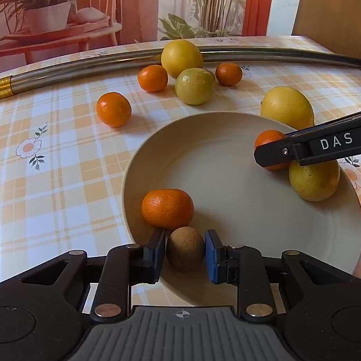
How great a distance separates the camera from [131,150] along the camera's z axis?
248 mm

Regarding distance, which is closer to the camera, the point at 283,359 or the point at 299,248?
the point at 283,359

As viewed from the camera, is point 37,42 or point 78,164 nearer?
point 78,164

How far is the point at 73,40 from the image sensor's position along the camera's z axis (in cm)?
63.8

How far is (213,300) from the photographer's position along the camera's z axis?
134 mm

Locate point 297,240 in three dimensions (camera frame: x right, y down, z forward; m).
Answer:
(0.092, 0.048, 0.185)

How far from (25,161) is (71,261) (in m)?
0.19

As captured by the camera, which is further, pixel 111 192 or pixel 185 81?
pixel 185 81

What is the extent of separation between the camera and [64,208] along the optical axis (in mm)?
199

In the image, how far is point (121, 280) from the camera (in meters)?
0.08

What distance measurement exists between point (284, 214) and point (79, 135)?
216mm

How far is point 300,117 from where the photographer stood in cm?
24.3

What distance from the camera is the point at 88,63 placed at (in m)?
0.33

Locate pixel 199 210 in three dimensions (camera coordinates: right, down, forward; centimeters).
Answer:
(1.5, 2.3, 20.1)

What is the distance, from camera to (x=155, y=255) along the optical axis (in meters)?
0.11

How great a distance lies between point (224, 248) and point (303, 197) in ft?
0.41

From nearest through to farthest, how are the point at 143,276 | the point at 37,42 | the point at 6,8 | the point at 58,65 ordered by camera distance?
the point at 143,276 → the point at 58,65 → the point at 6,8 → the point at 37,42

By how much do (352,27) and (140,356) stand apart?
84.0cm

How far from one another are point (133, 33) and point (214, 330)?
0.82 m

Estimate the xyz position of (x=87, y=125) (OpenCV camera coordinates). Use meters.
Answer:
(-0.104, -0.061, 0.270)

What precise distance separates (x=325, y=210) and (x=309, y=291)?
163 mm

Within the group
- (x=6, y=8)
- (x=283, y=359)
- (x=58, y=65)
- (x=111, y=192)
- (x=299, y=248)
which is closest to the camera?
(x=283, y=359)

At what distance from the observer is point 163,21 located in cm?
68.4
